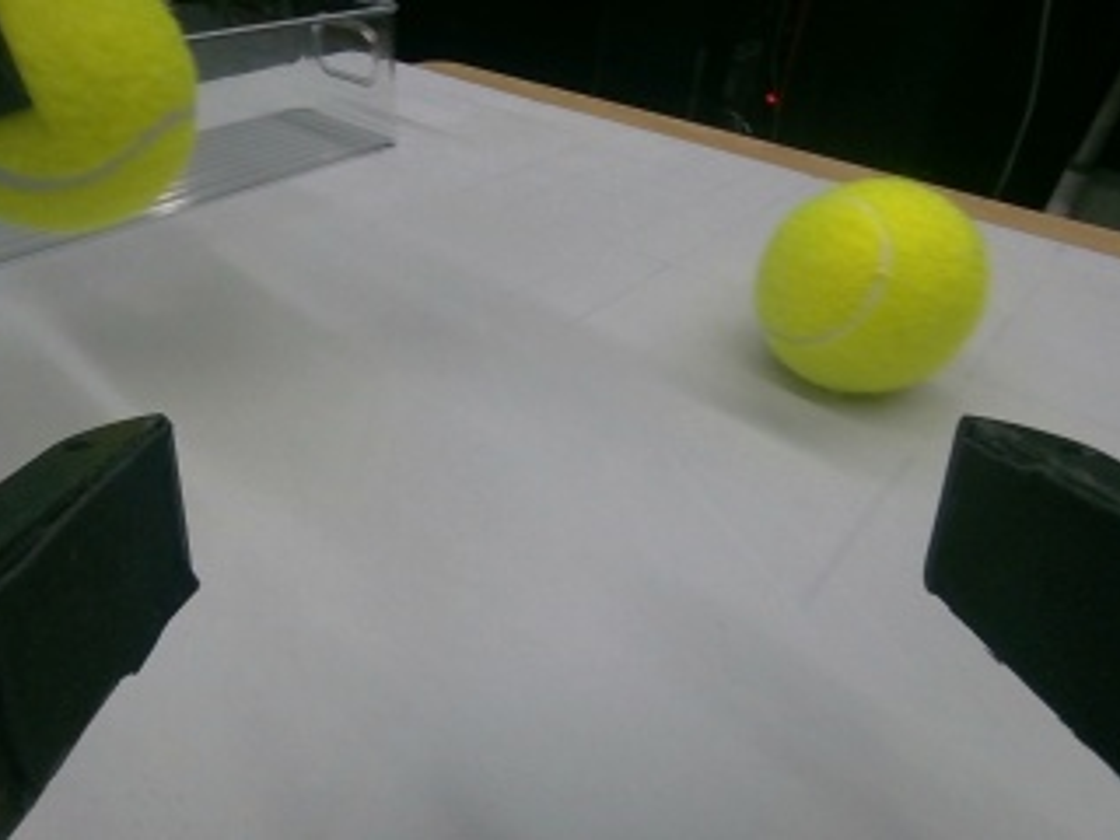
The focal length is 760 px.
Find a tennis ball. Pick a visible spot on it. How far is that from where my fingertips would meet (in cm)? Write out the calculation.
Where the fingertips would meet: at (552, 464), depth ≈ 11.2 cm
Tennis ball: at (873, 274), depth ≈ 20.9 cm
Ahead = object depth - fingertip depth = 20.9 - 11.2 = 9.7 cm
Right of the fingertips ≈ 9.6 cm
Down from the fingertips ≈ -4.6 cm
Straight-line distance = √(ahead² + right² + down²) = √(9.7² + 9.6² + (-4.6)²) = 14.4 cm
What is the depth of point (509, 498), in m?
0.21
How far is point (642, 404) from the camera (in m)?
0.24
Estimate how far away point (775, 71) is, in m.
1.70
